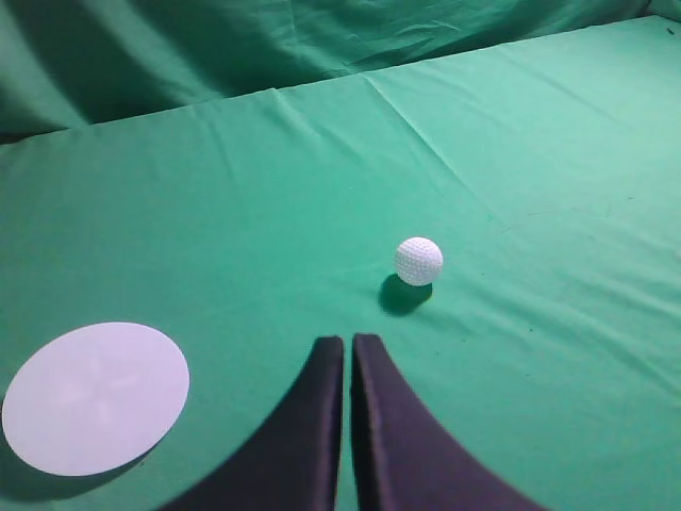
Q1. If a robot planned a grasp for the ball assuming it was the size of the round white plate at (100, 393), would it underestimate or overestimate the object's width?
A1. Overestimate.

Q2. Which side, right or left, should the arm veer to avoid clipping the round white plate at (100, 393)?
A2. Right.

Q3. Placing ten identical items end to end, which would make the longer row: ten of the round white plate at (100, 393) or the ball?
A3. The round white plate.

